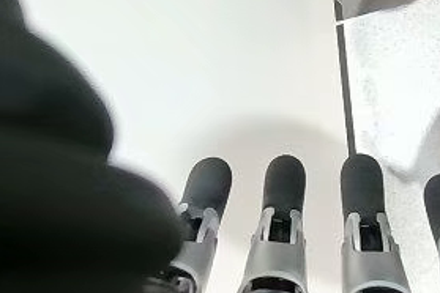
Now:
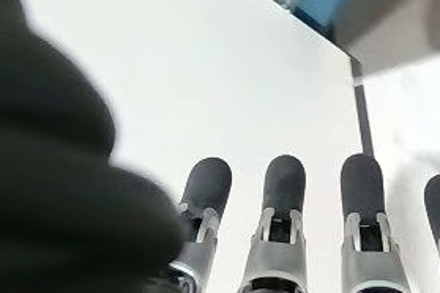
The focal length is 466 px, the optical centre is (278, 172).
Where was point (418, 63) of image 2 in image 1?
[397, 9]
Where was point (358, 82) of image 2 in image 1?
[340, 22]
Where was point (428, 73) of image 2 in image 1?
[406, 17]
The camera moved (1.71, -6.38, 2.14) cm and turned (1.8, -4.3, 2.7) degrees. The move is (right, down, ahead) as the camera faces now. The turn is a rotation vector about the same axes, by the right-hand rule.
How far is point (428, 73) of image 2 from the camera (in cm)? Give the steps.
In image 1: (406, 17)
Lens distortion: small
With the camera's turn undone = (406, 17) rotated by (-1.8, 4.3, -2.7) degrees = (436, 23)
Parallax in y = 23 - 73 = -50 px
Pixels from centre = 23 - 172 = -149 px
Depth = (focal length * move down - pixels from centre * move ahead) / parallax = (466 * (-6.38) - (-149) * 2.14) / (-50) = (-2973.08 - (-318.86)) / (-50) = -2654.22 / (-50) = 53.1 cm
